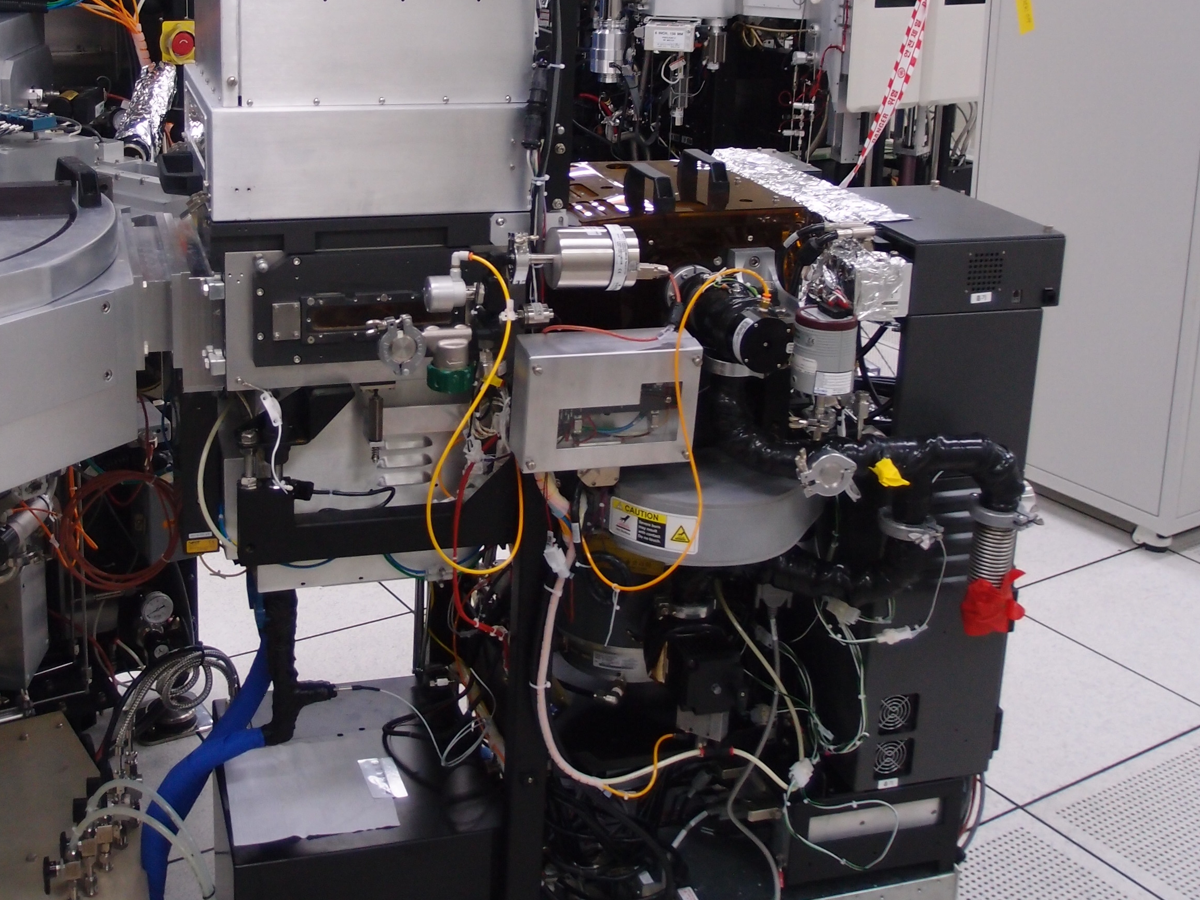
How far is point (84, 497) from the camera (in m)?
2.143
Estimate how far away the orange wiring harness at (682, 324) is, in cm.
190.8
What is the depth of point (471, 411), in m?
1.861
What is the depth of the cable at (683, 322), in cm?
190.8
